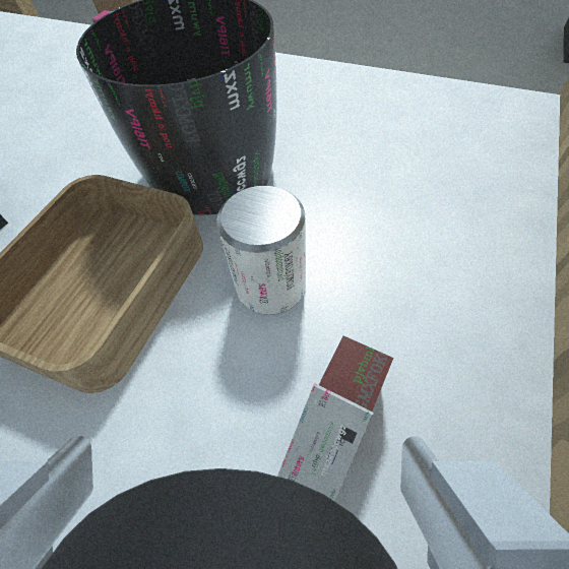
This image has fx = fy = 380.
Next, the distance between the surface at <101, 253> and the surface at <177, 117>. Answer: 18.6 cm
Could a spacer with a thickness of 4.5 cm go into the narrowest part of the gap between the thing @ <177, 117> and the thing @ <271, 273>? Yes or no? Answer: Yes
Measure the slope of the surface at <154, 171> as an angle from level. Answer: 84°
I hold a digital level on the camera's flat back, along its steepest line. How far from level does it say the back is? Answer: 33°
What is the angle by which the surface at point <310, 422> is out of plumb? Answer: 51°
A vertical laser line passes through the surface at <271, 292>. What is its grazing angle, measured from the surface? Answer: 0°
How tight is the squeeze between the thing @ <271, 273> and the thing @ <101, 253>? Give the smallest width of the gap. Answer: 5.4 cm
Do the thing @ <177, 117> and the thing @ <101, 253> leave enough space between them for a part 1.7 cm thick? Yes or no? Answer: No
